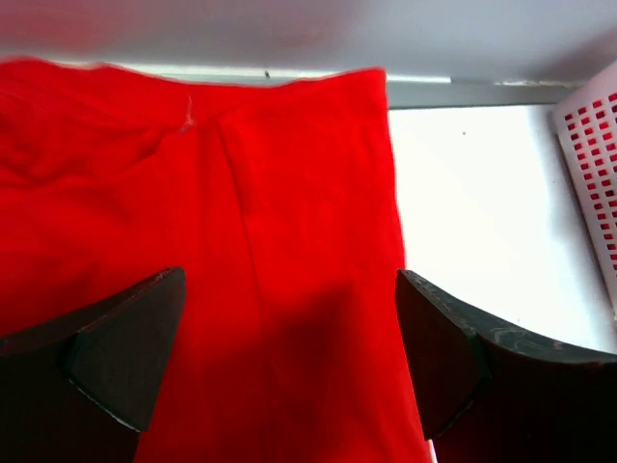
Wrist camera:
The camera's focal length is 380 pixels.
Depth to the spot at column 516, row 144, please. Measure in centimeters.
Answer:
34.8 centimetres.
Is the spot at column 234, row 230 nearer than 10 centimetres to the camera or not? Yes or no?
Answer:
No.
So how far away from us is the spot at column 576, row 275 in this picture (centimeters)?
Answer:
35.9 centimetres.
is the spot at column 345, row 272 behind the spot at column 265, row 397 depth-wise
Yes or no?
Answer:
Yes.
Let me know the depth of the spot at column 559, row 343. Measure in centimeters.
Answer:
7.6 centimetres.
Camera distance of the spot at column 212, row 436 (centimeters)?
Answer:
16.8 centimetres.
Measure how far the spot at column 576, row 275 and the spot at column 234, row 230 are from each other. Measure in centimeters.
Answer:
34.4 centimetres.
